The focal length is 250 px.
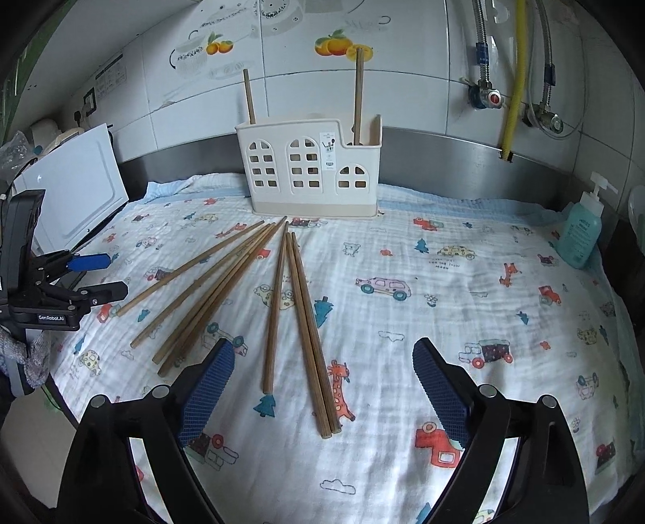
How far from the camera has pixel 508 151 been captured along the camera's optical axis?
0.313 meters

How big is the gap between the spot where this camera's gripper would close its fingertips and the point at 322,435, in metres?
0.069

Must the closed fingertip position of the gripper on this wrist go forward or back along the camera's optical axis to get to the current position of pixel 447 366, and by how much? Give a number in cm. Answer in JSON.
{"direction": "back", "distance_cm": 4.8}

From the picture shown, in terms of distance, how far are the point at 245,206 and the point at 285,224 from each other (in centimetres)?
10.6

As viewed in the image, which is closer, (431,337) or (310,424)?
(310,424)

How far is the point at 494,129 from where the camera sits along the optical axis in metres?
0.310

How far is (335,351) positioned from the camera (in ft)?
0.623

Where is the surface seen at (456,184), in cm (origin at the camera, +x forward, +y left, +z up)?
(38.2, -24.3, 16.4)

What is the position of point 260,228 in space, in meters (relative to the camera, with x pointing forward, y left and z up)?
(0.331, 0.084, 0.063)

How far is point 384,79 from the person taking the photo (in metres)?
0.313

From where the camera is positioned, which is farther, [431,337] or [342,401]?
[431,337]

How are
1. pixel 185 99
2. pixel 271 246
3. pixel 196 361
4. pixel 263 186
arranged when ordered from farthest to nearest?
pixel 185 99 > pixel 263 186 > pixel 271 246 > pixel 196 361

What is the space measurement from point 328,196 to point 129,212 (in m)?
0.491

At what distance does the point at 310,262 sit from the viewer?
0.894ft

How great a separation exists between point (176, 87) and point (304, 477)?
670mm

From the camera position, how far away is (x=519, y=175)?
328mm

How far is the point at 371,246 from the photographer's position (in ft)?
0.959

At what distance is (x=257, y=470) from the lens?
120 millimetres

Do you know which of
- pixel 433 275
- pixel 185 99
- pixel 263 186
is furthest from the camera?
pixel 185 99

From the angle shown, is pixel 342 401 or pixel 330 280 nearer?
pixel 342 401

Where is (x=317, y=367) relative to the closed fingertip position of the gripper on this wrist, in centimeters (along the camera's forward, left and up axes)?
(4.7, 0.5, -3.3)

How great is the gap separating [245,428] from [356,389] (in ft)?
0.280

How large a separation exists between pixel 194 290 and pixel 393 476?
255mm

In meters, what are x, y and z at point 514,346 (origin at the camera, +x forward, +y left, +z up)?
(0.170, -0.176, -0.066)

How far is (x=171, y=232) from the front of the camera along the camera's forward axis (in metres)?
0.349

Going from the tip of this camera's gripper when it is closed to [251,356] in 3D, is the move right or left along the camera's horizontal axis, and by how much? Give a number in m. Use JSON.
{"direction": "left", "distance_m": 0.058}

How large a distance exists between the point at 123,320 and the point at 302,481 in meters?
0.253
